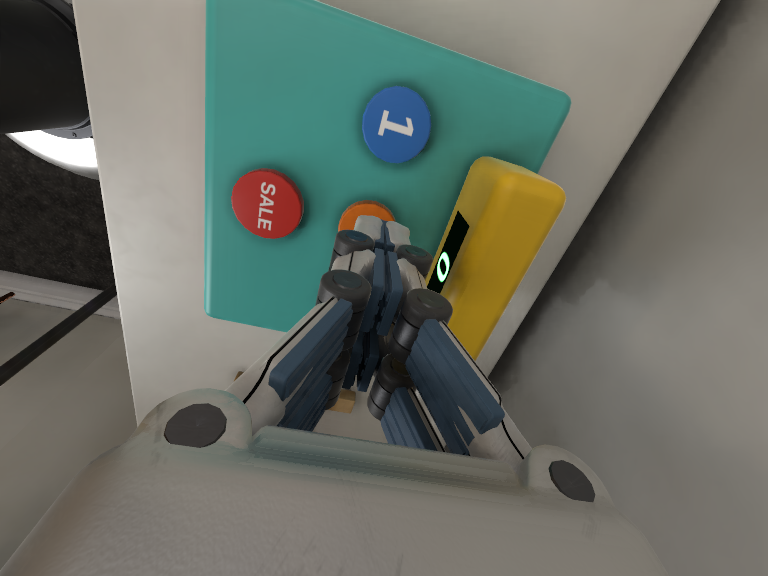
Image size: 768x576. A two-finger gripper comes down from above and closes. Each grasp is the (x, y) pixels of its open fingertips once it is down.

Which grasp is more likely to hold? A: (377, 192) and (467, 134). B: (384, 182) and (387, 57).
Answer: B

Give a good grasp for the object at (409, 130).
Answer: [[353, 160], [442, 87]]

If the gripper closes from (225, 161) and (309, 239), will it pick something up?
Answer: Yes

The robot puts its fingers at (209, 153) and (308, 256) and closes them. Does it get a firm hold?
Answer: Yes

